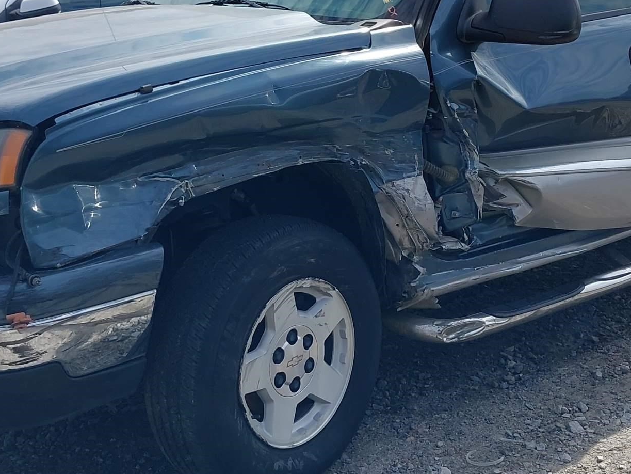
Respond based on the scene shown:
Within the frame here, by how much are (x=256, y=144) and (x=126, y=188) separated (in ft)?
1.43

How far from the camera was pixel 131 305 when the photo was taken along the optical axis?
283 centimetres

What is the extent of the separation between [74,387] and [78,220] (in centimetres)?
45

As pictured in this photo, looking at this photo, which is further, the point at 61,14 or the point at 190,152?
the point at 61,14

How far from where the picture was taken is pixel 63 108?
275 cm

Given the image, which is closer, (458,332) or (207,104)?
(207,104)

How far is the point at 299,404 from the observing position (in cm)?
339

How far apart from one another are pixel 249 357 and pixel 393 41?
1.14m

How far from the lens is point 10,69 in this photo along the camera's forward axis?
297cm

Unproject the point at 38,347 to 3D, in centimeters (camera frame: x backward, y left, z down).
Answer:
(-272, 71, 28)

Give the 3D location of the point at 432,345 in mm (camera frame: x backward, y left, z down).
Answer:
(-4725, -527, 484)

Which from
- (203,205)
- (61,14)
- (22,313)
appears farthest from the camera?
(61,14)

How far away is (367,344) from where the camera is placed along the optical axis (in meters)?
3.44

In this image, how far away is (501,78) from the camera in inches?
144

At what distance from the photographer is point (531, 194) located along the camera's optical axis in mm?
3825

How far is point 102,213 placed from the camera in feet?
9.13

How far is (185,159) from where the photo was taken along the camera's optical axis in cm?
291

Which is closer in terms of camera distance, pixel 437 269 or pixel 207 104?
pixel 207 104

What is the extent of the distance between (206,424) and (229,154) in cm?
77

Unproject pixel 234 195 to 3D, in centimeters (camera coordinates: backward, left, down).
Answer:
(-332, 26, -13)

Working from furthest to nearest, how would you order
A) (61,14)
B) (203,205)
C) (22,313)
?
(61,14) > (203,205) > (22,313)

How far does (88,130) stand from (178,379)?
0.75 meters

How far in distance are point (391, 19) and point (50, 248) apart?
1464mm
